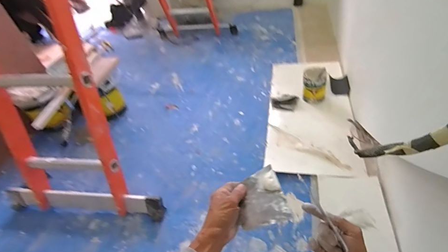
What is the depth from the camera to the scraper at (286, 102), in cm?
127.6
